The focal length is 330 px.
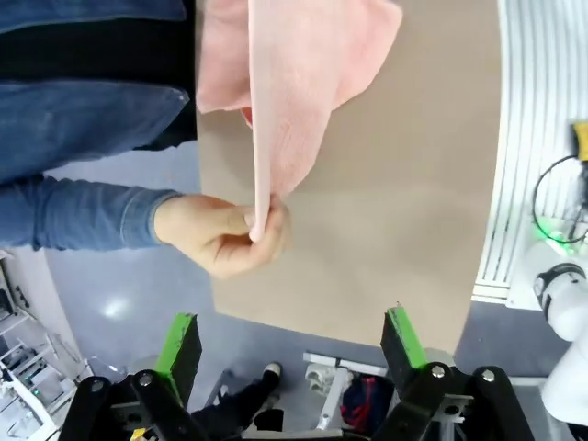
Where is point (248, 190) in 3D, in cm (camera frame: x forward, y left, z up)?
(68.8, 9.4, 7.3)

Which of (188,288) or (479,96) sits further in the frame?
(188,288)

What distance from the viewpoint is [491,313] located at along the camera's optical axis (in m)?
1.58

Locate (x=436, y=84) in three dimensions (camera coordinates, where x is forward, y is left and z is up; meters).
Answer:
(0.500, -0.245, 0.241)

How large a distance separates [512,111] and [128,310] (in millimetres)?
2780

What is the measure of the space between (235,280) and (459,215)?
1.690ft

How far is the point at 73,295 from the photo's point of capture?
274.1cm

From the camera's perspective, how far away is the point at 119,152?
58.3cm

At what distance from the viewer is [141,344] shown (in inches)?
100.35

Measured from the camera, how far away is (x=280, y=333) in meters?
1.96

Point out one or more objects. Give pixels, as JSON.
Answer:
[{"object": "towel", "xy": [294, 92]}]

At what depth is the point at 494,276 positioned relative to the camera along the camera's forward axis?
705mm

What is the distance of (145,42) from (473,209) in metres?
0.67

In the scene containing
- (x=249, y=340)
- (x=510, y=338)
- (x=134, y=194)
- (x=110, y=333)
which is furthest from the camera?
(x=110, y=333)

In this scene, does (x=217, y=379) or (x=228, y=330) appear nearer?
(x=228, y=330)

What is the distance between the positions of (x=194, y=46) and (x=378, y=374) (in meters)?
1.85

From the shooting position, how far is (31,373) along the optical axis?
127.12 inches

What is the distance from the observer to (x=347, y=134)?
0.58 metres
